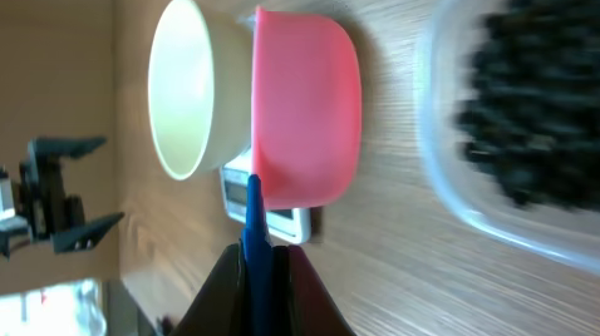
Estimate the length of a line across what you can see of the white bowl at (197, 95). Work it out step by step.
Physical span ≈ 13.9 cm
Opposite edges: (198, 172), (201, 6)
Apparent span = sqrt((201 - 198)^2 + (172 - 6)^2) = 166 px
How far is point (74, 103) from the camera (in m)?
1.032
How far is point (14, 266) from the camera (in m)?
0.984
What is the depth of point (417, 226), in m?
0.279
